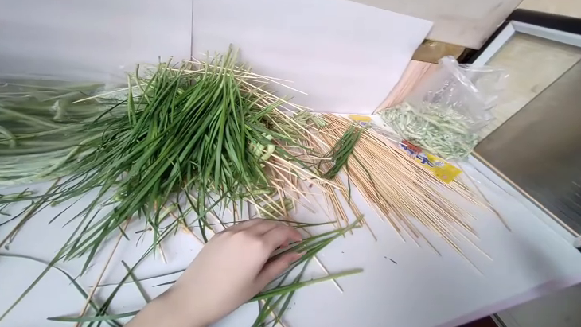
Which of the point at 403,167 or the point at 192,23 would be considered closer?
the point at 192,23

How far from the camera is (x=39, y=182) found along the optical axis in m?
0.376

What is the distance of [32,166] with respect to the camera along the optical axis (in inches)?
14.60

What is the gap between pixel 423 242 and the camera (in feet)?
1.448

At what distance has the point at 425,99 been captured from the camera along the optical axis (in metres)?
0.578

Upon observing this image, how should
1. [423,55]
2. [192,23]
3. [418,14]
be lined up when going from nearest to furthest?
[192,23] → [418,14] → [423,55]

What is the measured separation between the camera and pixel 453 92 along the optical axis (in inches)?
20.93

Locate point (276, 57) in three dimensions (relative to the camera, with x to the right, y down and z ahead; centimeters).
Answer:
(-3.2, -31.9, 52.4)

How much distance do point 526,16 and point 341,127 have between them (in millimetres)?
539

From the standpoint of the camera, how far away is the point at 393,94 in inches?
27.52

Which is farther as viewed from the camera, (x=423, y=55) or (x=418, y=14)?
(x=423, y=55)

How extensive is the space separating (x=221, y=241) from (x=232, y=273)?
39mm

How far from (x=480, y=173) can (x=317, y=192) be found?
1.476 ft

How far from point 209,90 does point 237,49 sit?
0.158m

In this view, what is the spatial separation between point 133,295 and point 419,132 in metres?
0.644

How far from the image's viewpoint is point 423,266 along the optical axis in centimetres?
41.1

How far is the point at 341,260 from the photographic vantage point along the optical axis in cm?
39.6

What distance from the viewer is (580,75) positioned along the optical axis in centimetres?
45.9

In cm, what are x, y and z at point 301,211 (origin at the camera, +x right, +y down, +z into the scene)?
(2.0, 9.4, 43.1)

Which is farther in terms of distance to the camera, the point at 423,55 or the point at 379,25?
the point at 423,55

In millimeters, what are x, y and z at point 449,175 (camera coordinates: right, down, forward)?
(366, 33, 582)

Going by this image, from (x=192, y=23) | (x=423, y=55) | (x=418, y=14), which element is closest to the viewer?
(x=192, y=23)

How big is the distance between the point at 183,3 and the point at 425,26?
52.0 cm
